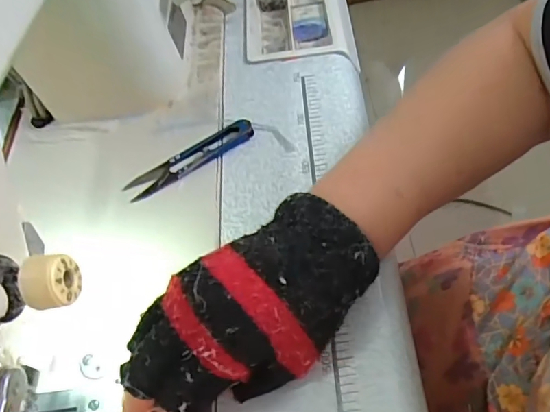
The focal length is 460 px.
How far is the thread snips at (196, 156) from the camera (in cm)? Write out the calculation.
Edges: (126, 190), (249, 121)
True size ≈ 10.8 cm
Size in pixels = √((249 − 126)² + (190 − 121)²) = 141 px
Distance = focal length × true size / size in pixels = 460 × 10.8 / 141 = 35.2 cm
